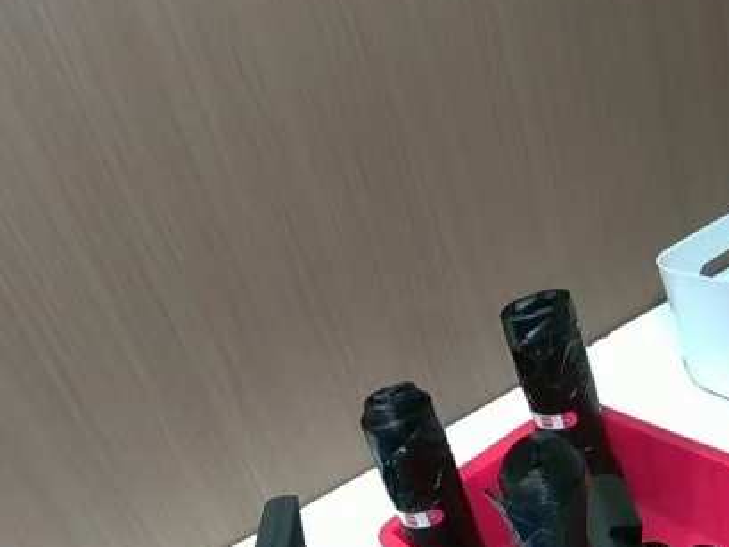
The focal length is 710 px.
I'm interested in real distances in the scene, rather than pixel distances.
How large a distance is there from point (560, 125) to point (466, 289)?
17.4 cm

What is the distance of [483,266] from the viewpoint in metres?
0.62

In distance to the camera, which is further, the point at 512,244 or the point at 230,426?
the point at 512,244

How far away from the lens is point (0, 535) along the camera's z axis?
19.61 inches

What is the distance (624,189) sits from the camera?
672 mm

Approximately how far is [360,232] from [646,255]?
1.030 feet

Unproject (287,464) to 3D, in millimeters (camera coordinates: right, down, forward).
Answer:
(-62, 155, 577)

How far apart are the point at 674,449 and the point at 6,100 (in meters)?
0.48

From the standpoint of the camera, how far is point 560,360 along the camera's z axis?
416 mm

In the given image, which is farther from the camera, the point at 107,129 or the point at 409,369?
the point at 409,369

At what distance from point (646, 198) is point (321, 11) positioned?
367 mm

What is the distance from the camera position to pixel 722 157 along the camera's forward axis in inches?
28.15

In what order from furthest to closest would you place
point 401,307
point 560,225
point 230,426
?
1. point 560,225
2. point 401,307
3. point 230,426

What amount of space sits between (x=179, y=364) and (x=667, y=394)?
1.305ft

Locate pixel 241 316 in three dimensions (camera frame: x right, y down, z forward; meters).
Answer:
(-0.093, 0.033, 0.546)

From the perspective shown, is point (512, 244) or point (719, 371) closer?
point (719, 371)

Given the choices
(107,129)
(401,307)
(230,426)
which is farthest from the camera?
(401,307)

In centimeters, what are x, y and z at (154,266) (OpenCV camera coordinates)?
(-15.1, -0.5, 51.8)

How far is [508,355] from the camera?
649 millimetres

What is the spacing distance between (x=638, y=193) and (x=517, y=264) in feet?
0.51

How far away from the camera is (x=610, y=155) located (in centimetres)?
65.9

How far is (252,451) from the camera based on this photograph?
1.848ft

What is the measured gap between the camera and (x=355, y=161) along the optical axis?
22.21 inches
